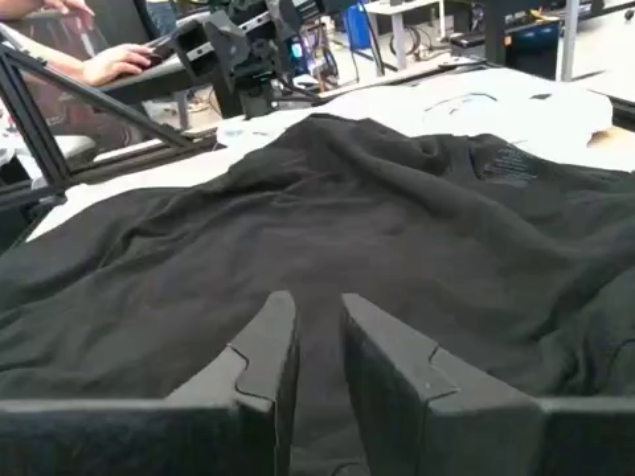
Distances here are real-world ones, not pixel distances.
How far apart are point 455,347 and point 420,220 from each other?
0.461 feet

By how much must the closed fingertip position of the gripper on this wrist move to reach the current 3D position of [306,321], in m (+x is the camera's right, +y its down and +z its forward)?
(-0.009, 0.039, 0.183)

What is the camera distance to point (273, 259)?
366mm

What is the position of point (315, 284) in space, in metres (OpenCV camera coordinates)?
(-0.002, 0.035, 0.325)

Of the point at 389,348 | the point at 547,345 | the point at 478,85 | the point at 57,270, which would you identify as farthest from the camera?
the point at 478,85

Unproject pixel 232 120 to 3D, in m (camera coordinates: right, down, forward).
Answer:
(-0.142, -0.193, 0.697)

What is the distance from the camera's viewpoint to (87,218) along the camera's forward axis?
19.77 inches

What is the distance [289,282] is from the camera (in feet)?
1.099

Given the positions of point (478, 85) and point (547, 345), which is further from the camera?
point (478, 85)

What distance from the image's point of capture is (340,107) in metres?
0.669

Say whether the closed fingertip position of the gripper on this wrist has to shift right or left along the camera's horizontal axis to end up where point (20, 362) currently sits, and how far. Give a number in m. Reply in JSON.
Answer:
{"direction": "left", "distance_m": 0.226}

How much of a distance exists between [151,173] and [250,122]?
6.91 inches

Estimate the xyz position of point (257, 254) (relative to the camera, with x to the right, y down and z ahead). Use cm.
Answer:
(-5.4, 1.4, 37.6)

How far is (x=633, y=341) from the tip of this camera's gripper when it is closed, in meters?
0.194

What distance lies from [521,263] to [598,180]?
0.413 feet

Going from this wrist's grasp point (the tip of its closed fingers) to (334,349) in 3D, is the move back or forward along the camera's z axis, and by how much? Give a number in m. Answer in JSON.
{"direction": "forward", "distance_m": 0.156}

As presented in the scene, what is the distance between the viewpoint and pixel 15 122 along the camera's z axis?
601 mm

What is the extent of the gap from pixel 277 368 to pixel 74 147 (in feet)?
2.628

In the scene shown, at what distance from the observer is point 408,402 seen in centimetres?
6.8

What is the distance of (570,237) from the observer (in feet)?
0.995

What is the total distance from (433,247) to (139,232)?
30.0 cm

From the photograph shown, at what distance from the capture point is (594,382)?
221 mm

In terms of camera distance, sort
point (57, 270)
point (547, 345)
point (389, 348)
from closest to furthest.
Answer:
point (389, 348) < point (547, 345) < point (57, 270)

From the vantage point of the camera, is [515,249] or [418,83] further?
[418,83]

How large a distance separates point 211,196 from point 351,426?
0.328 m

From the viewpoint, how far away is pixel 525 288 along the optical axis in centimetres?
27.6
